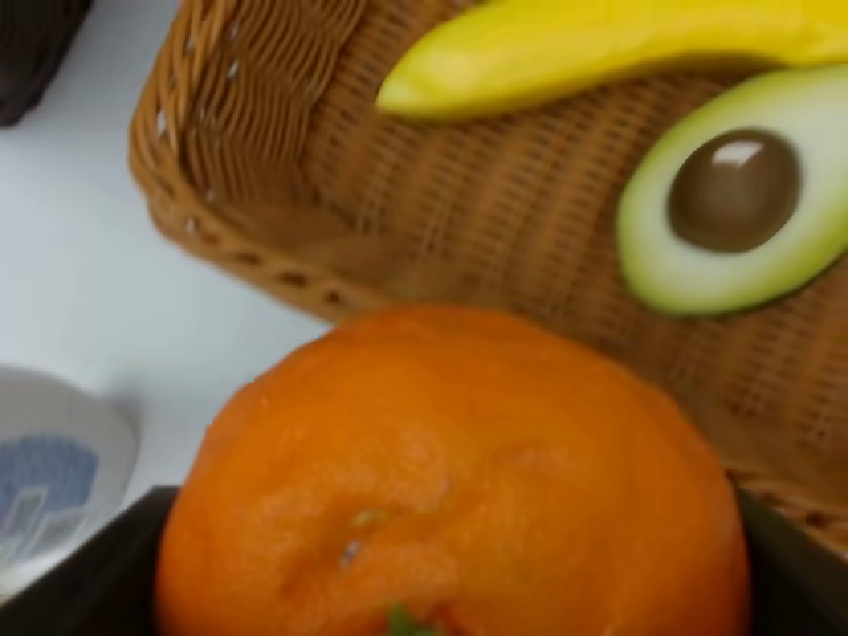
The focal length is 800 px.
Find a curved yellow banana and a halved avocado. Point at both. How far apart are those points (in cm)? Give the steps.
Curved yellow banana: pixel (595, 53), depth: about 25.0 cm
Halved avocado: pixel (737, 217), depth: about 23.4 cm
Difference in the image plane: about 6.5 cm
Depth difference = 25.0 - 23.4 = 1.6 cm
Distance = sqrt(difference in the image plane^2 + depth difference^2) = sqrt(6.5^2 + 1.6^2) = 6.7 cm
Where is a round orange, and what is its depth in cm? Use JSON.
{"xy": [452, 477], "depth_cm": 8.1}
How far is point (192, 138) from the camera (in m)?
0.223
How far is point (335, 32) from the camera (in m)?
0.276
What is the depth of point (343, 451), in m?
0.083
